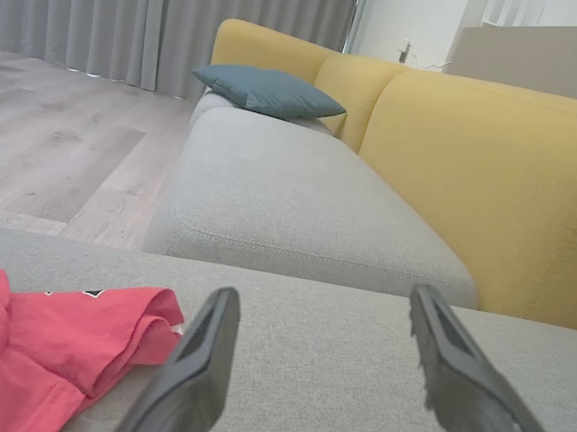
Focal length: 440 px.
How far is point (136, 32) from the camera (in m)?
3.227
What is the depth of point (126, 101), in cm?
279.1
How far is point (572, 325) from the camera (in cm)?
74.2
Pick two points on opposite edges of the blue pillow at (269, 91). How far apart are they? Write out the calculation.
Real size ≈ 64.9 cm
Endpoints: (193, 72), (344, 111)
Size in the image = √((344 − 193)² + (111 − 72)²) = 156 px
